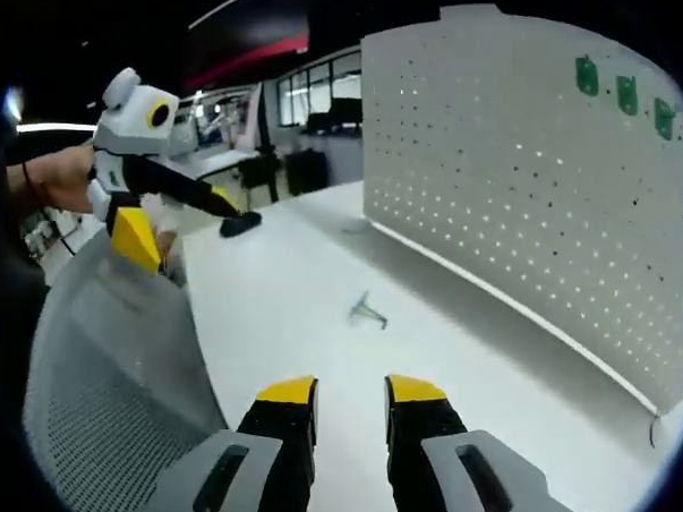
What's the camera-distance offset of the spot at (357, 146) beyond the spot at (358, 437)? Tell me briefly.

Roughly 2.00m farther from the camera.

If you stretched a string from the spot at (441, 85) straight to the spot at (319, 197), how long would it be? Tell me briefly.

Approximately 0.43m.

Let me know the depth of the spot at (441, 85). Tell me briefly.

Around 0.23m.

between the spot at (319, 197) and the spot at (326, 154) which is further from camera
Tell me briefly.

The spot at (326, 154), by depth.

Can you tell me whether the spot at (420, 444) or the spot at (472, 119) is closer to the camera? Tell me briefly.

The spot at (420, 444), it seems.

What's the spatial distance between the spot at (358, 437) and the spot at (326, 154)? Tell me briefly.

It comes to 2.66m.

